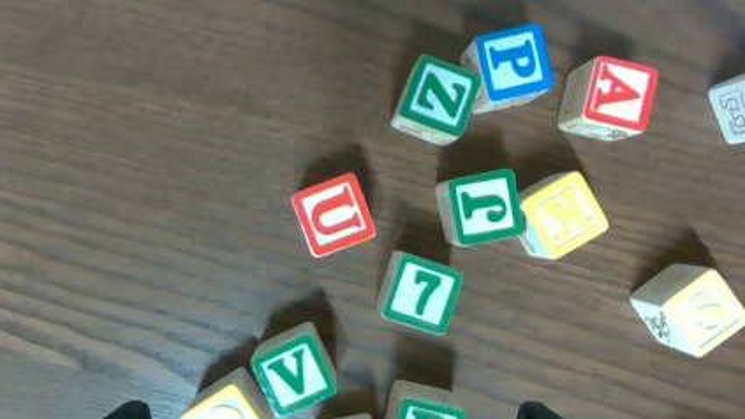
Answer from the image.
<question>I'm about to grab the red-lettered cube @ (331,212). How wide is it (cm)?</question>
<answer>Roughly 3.0 centimetres.</answer>
<question>What's the distance from my viewpoint to the yellow-faced cube @ (566,222) (cm)?</question>
<answer>Roughly 25.4 centimetres.</answer>
